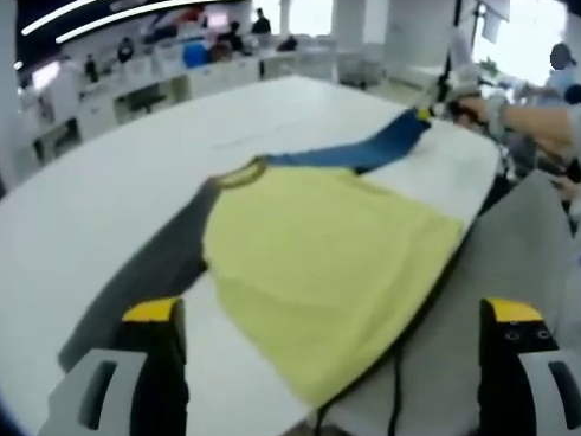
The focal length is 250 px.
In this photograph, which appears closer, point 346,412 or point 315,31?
point 346,412

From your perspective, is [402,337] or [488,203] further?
[488,203]

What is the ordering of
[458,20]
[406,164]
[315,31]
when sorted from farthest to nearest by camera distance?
[315,31]
[458,20]
[406,164]

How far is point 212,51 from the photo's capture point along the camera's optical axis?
2059 mm

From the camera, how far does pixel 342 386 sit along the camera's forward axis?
0.219m

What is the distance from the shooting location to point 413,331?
258 millimetres

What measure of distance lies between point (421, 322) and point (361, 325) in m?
0.079

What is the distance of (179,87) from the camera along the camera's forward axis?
7.658 feet

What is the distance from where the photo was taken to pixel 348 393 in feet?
0.705

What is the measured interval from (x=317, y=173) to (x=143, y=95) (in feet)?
10.417

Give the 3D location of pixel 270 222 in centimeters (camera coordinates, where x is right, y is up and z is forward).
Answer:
(-3.3, -0.7, 41.4)

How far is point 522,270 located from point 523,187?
18.0 centimetres

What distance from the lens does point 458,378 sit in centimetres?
19.7

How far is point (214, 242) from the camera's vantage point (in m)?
0.380

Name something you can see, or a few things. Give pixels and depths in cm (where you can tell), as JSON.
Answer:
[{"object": "shirt", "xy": [321, 257], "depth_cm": 35.4}, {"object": "white table", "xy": [84, 229]}]

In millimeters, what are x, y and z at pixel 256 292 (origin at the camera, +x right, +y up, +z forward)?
(-46, -95, 315)

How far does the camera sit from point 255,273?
1.107 feet

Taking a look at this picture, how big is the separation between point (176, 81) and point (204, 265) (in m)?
2.763
